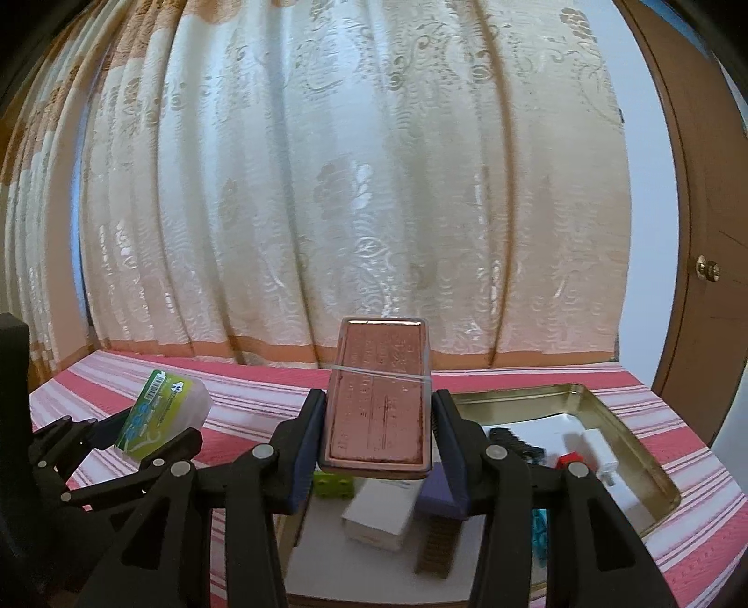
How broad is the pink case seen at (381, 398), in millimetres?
About 42 millimetres.
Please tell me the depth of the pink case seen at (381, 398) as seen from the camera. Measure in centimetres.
About 11.1 centimetres.
